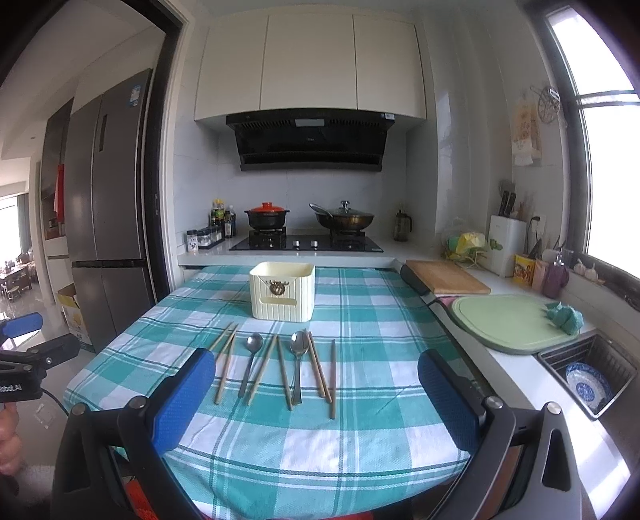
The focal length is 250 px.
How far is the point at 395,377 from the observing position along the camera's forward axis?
42.4 centimetres

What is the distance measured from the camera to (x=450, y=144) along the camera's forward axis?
37.72 inches

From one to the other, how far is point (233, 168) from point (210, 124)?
0.38 metres

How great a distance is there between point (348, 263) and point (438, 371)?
3.244 ft

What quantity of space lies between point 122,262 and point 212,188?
2.427 feet

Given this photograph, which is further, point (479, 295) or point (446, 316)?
point (479, 295)

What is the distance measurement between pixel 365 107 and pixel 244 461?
1398 millimetres

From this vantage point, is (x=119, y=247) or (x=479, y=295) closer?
(x=479, y=295)

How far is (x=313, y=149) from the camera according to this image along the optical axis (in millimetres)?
1317

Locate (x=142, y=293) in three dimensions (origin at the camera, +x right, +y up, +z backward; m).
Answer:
(-0.923, -0.091, -1.076)

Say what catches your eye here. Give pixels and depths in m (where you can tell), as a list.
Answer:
- cream utensil holder (282, 291): 0.609 m
- teal-and-white tablecloth (360, 440): 0.294 m
- wooden board (444, 276): 0.751 m
- wok (345, 219): 1.197 m
- green board (508, 322): 0.449 m
- bowl (588, 386)

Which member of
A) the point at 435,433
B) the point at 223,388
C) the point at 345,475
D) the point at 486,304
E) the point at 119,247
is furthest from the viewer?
the point at 119,247

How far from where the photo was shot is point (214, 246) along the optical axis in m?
1.26

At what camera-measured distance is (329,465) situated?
0.26m

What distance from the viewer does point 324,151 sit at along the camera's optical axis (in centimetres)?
132.7

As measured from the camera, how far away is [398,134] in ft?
4.55

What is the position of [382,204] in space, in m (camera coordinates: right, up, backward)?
(0.444, 0.476, -1.544)

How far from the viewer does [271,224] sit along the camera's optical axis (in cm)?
128.6
